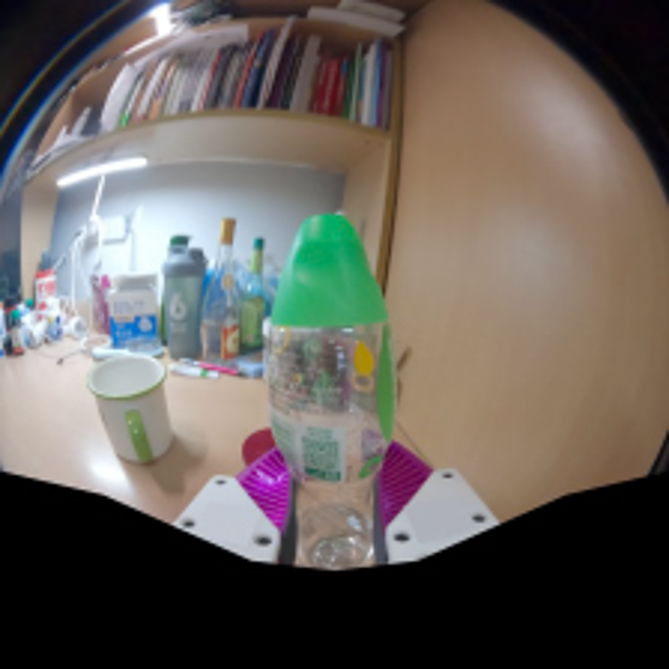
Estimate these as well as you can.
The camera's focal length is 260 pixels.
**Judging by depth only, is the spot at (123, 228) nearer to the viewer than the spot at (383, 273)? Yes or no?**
no

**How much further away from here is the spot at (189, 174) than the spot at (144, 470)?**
0.386 meters

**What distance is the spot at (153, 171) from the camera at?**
0.525 meters

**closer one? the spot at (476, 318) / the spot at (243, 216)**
the spot at (476, 318)

